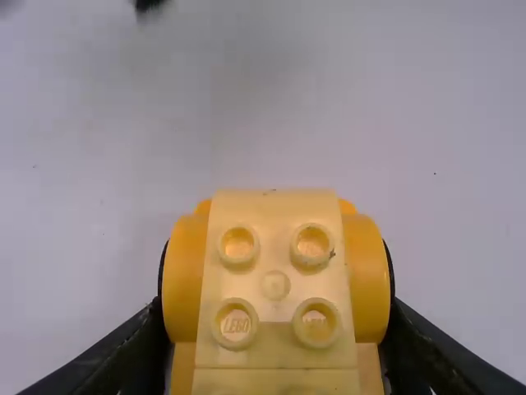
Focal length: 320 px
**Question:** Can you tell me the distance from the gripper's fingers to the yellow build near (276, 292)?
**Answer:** 31 mm

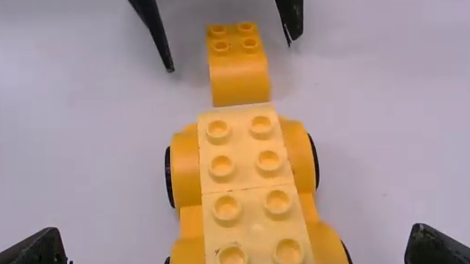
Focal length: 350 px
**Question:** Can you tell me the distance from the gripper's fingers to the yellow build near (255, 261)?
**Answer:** 11 mm

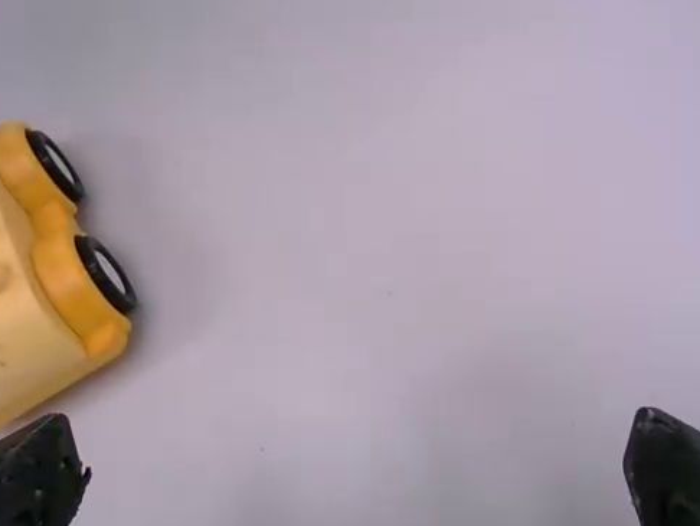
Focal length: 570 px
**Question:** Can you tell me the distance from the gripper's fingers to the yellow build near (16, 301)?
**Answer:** 101 mm

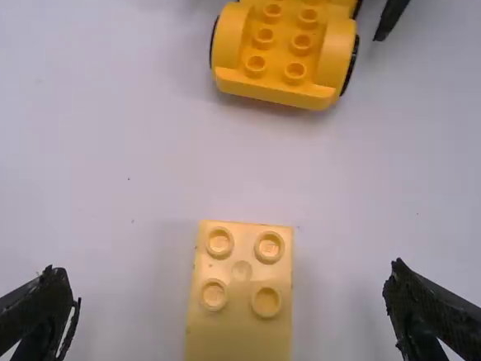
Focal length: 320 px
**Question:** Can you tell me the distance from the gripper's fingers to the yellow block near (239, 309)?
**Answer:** 10 mm

